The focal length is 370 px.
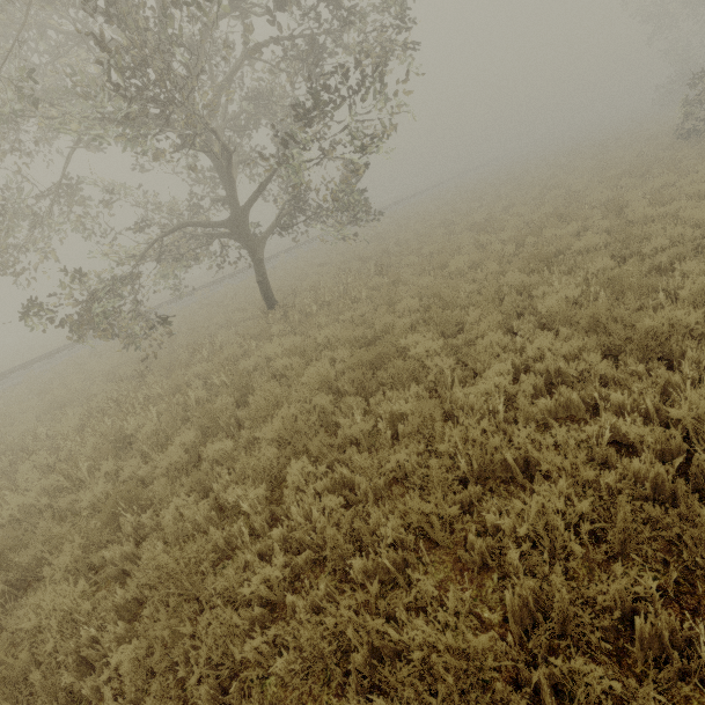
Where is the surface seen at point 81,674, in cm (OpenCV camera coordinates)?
(-257, 305, 347)

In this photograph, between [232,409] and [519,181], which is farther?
[519,181]

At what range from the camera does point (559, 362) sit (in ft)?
16.4

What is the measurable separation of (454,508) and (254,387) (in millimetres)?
5725

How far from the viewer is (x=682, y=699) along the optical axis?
2182 mm

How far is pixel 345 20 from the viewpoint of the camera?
29.7 ft

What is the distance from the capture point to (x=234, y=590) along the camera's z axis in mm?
3583

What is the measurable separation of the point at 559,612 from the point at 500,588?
1.68 feet

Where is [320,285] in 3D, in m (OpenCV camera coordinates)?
(-1.20, -2.47, 13.65)

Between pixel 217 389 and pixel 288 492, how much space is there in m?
4.79

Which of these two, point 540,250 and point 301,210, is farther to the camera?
point 301,210

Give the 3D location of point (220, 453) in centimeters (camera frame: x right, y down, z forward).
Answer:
(-206, 157, 575)

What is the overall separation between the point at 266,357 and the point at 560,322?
22.0ft

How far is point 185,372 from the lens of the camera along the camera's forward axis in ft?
32.6

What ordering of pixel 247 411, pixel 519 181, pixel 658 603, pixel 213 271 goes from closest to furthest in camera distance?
pixel 658 603
pixel 247 411
pixel 519 181
pixel 213 271

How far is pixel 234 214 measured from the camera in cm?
1220

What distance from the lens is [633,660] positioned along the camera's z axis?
2.40 meters

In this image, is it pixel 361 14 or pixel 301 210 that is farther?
pixel 301 210

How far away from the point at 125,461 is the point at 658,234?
11.6 m

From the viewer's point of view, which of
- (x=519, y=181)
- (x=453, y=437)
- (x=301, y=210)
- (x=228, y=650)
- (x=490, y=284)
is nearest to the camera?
(x=228, y=650)

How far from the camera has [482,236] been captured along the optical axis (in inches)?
473

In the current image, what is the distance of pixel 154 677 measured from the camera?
10.9 feet

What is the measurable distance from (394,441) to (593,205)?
11820 millimetres
